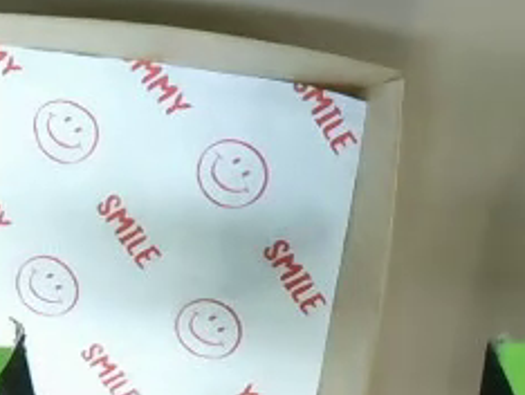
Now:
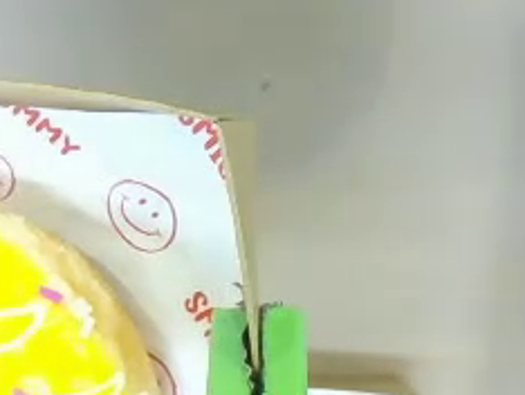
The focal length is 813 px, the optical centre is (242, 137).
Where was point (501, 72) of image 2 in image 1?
[475, 225]
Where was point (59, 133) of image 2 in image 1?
moved
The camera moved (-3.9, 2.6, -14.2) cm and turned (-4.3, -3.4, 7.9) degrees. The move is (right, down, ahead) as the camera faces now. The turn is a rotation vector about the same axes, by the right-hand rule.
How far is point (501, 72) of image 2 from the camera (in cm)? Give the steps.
Match in image 1: (475, 225)
Lens distortion: too large to triangulate
Depth ≈ 34.3 cm
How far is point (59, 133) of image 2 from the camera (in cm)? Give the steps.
Match in image 1: it moved, so can't triangulate
Depth ≈ 15.4 cm
